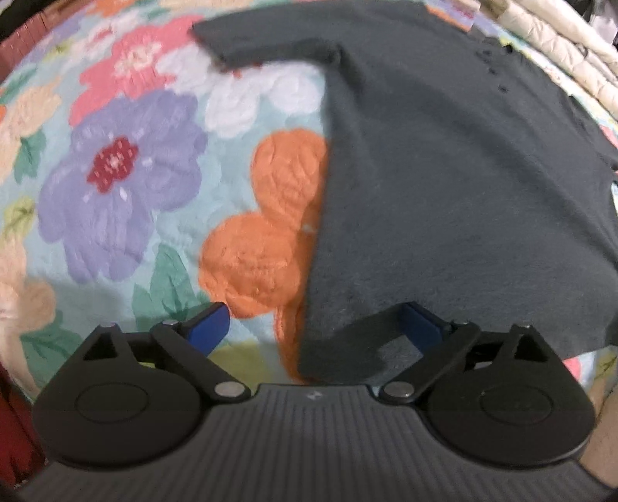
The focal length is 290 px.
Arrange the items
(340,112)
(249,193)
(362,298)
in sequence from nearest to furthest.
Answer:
(362,298), (249,193), (340,112)

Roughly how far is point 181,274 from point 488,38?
49.9cm

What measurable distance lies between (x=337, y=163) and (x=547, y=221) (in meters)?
0.189

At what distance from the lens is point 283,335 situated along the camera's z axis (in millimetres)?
151

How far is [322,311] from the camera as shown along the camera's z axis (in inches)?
5.78

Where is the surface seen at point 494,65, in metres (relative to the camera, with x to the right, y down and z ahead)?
(0.235, -0.225, 0.266)

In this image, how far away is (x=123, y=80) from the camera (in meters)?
0.204

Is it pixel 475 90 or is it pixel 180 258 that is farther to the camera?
pixel 475 90

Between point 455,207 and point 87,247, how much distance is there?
0.254 m

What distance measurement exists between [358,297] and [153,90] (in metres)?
0.236

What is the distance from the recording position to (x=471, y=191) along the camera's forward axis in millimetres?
189

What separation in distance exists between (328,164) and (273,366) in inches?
5.01

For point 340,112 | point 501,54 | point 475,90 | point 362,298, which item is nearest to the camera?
point 362,298

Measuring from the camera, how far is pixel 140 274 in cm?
15.2

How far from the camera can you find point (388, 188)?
0.181 meters

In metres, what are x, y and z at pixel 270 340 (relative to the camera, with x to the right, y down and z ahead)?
(-0.023, 0.054, 0.149)

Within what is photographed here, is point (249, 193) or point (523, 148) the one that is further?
point (523, 148)

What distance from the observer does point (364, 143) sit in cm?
19.2

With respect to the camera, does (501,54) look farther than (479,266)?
Yes

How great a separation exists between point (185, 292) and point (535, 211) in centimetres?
27.0

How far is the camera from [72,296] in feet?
0.456

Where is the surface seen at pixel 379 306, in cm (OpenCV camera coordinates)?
(3.6, 3.6, 15.2)

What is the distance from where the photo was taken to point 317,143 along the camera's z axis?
0.192m
